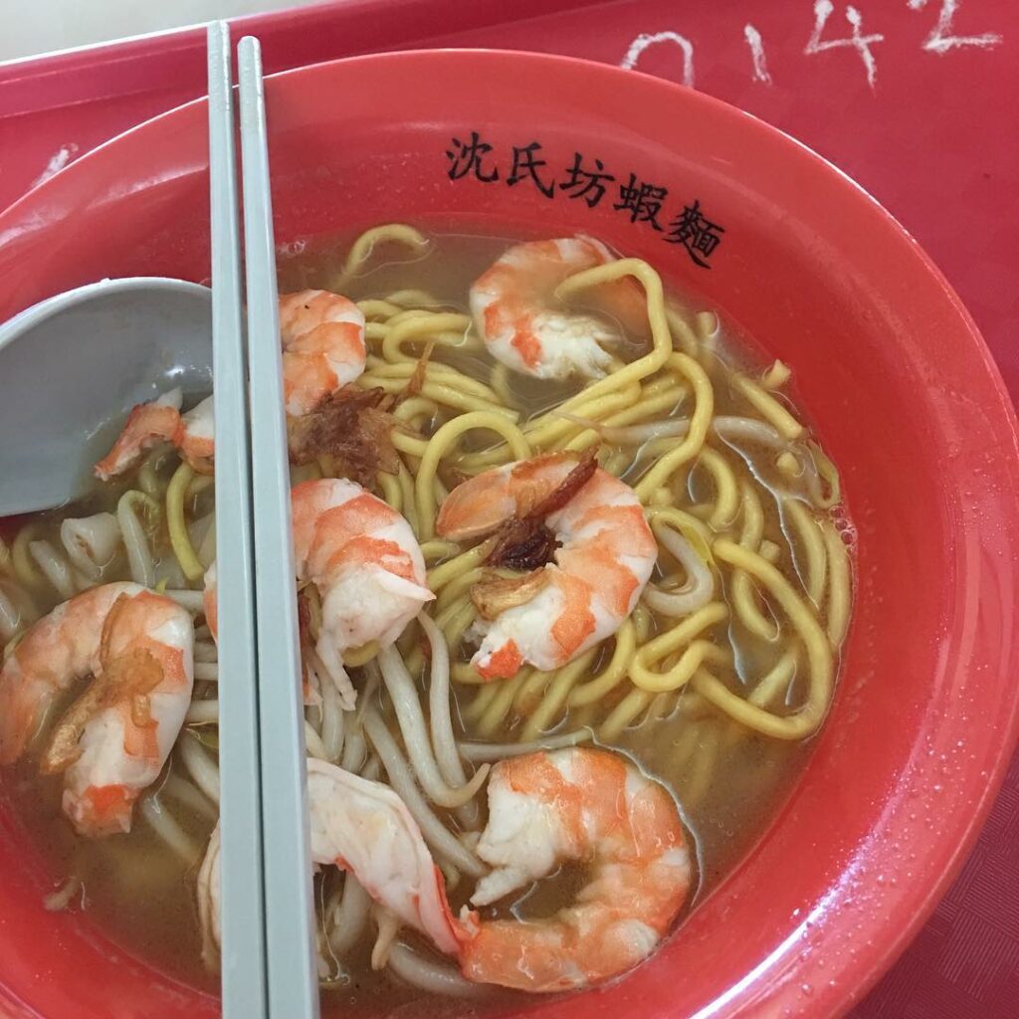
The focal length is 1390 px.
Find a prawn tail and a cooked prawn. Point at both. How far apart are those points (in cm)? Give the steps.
Prawn tail: at (139, 437), depth ≈ 25.4 cm
Cooked prawn: at (305, 382), depth ≈ 25.4 cm
Difference in the image plane ≈ 3.2 cm
Depth difference = 25.4 - 25.4 = 0.0 cm
Straight-line distance = sqrt(difference in the image plane^2 + depth difference^2) = sqrt(3.2^2 + 0.0^2) = 3.2 cm
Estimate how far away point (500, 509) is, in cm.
24.7
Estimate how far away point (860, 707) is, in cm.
23.3
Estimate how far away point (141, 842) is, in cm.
23.7
